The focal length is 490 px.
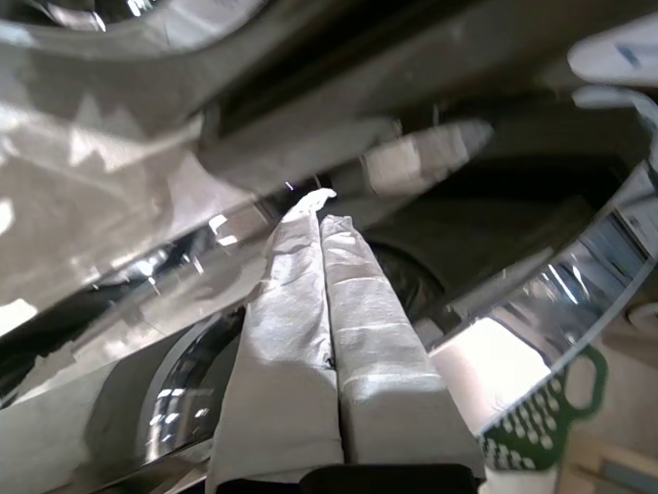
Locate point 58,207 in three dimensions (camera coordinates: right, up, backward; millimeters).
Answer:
(-486, 72, -835)

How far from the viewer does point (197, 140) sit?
93.9cm

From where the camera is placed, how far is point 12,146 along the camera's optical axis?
31.36 inches

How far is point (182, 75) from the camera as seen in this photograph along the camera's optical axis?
58.4 cm

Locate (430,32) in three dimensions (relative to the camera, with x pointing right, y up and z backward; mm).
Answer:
(78, 169, -402)

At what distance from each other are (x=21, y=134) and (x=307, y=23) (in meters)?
0.634

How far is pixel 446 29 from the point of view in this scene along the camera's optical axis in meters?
0.392

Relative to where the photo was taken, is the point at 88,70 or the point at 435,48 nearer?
the point at 435,48

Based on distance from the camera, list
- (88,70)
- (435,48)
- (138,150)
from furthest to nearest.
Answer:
(138,150) → (88,70) → (435,48)

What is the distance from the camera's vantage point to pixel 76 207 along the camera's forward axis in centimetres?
85.2

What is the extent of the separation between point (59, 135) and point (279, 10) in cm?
61.8

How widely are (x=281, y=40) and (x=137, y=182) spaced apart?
54.6cm

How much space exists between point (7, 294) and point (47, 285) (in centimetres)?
6.4

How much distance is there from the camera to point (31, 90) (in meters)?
0.706

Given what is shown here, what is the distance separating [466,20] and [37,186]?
2.485ft

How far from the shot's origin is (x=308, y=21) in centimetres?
43.1

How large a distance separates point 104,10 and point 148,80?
18.8cm

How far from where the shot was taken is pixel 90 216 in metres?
0.865

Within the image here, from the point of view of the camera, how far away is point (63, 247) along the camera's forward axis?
83.9cm

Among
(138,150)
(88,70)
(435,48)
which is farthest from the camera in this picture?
(138,150)

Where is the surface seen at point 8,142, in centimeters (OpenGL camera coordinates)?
(-55.4, 18.1, -79.4)

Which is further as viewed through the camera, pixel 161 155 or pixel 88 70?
pixel 161 155
